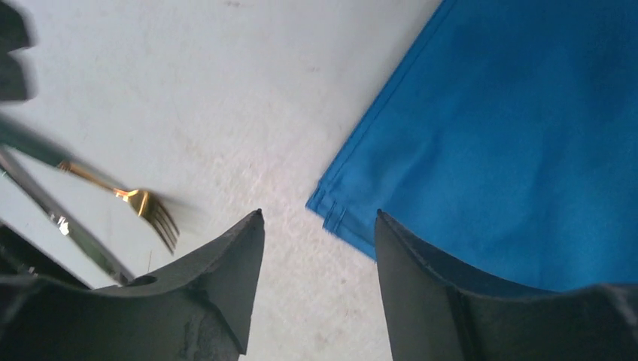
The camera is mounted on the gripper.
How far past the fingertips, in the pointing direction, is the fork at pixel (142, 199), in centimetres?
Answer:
5.9 centimetres
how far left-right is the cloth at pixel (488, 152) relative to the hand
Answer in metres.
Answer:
0.097 metres to the right
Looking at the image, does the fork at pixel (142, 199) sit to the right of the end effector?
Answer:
no
